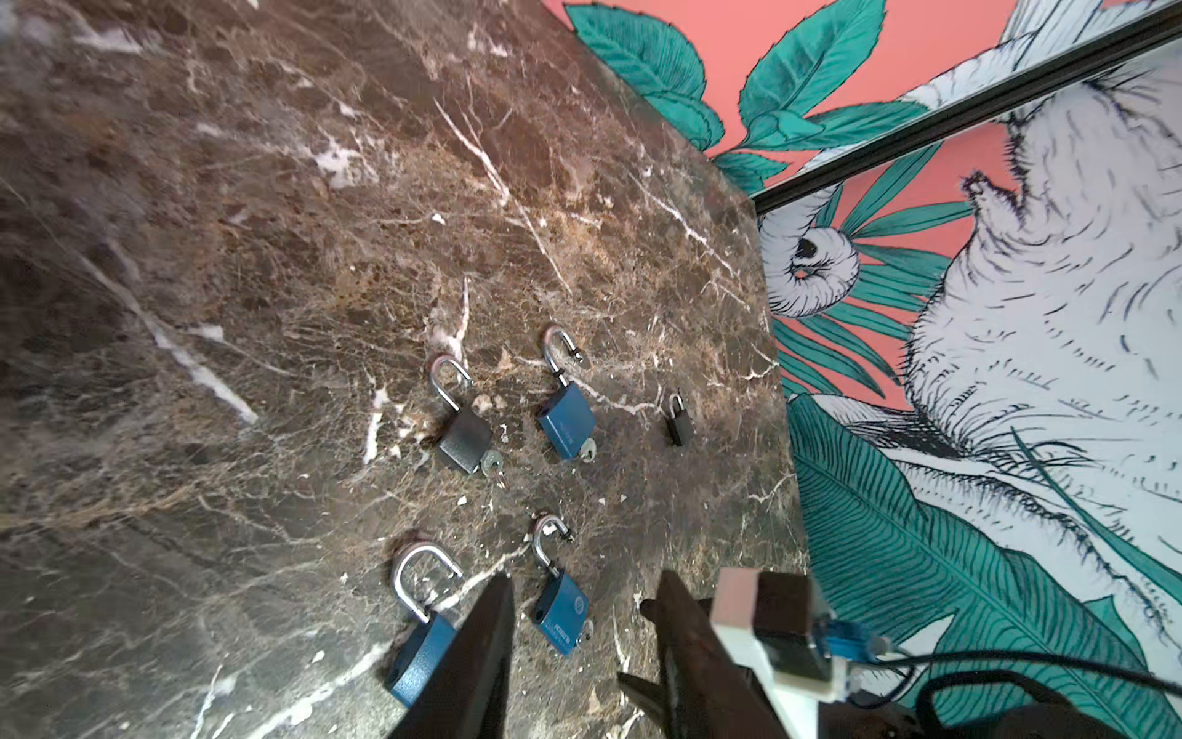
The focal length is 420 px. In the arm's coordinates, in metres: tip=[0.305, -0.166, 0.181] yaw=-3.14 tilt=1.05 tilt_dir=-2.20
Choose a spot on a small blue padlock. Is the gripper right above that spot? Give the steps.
Small blue padlock: at (420, 655)
Where the gripper would land: (328, 546)
Offset right in the image ≈ 0.047 m
Offset up in the image ≈ -0.051 m
Image right, in the arm's axes = (cos(yaw), sin(yaw)) = (cos(-3.14), sin(-3.14)) = (-1.000, -0.002)
Image up, in the arm's axes = (-sin(yaw), cos(yaw)) = (0.002, -1.000)
Move = offset right × image right + offset up × image up = 0.047 × (-1.000, -0.002) + (-0.051) × (0.002, -1.000) = (-0.047, 0.051) m
Target = tip + move = (0.305, -0.166) + (-0.047, 0.051) = (0.258, -0.115) m
Distance to move = √((-0.047)² + 0.051²) = 0.069 m
Lined up (within 0.02 m)? 0.069 ≥ 0.02, so no
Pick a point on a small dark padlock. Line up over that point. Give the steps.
Small dark padlock: at (679, 417)
Where the gripper would land: (328, 546)
Offset right in the image ≈ 0.317 m
Offset up in the image ≈ 0.098 m
Image right, in the arm's axes = (cos(yaw), sin(yaw)) = (cos(-3.14), sin(-3.14)) = (-1.000, -0.002)
Image up, in the arm's axes = (-sin(yaw), cos(yaw)) = (0.002, -1.000)
Move = offset right × image right + offset up × image up = 0.317 × (-1.000, -0.002) + 0.098 × (0.002, -1.000) = (-0.317, -0.099) m
Target = tip + move = (0.305, -0.166) + (-0.317, -0.099) = (-0.012, -0.265) m
Distance to move = √((-0.317)² + (-0.099)²) = 0.332 m
Lined up already (within 0.02 m)? 0.332 ≥ 0.02, so no
